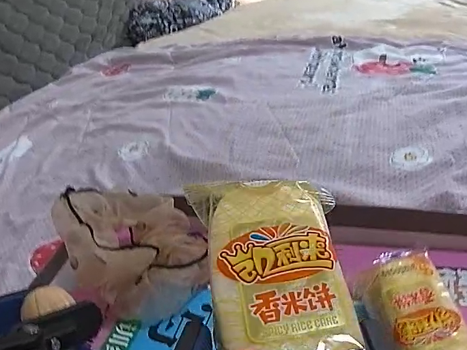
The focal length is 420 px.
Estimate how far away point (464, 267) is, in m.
0.249
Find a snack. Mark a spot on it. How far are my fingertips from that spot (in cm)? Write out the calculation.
Where the fingertips would meet: pixel (287, 339), depth ≈ 12.9 cm
Snack: pixel (289, 339), depth ≈ 10.4 cm
Forward = object depth - fingertip depth = 10.4 - 12.9 = -2.5 cm
Right of the fingertips ≈ 0.0 cm
Down from the fingertips ≈ -0.7 cm
Straight-line distance = sqrt(forward^2 + right^2 + down^2) = sqrt((-2.5)^2 + 0.0^2 + (-0.7)^2) = 2.6 cm
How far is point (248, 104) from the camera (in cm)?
46.7
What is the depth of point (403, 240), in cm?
26.7
